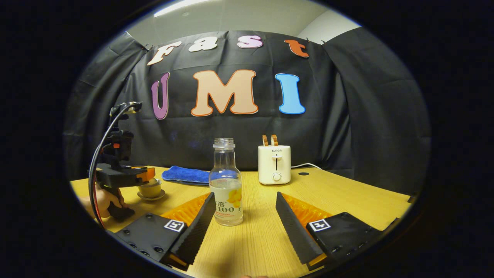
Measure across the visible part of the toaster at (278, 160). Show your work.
Actual size ≈ 14.7 cm
Opposite edges: (257, 160), (291, 160)
Apparent size = 291 - 257 = 34 px
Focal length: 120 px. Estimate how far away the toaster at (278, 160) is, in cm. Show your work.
Depth = focal length × actual size / apparent size = 120 × 14.7 / 34 = 51.9 cm
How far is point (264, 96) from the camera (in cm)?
73.7
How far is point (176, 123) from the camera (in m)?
0.712
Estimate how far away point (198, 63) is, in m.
0.691
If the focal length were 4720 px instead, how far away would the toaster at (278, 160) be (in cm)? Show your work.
Depth = focal length × actual size / apparent size = 4720 × 14.7 / 34 = 2040.7 cm
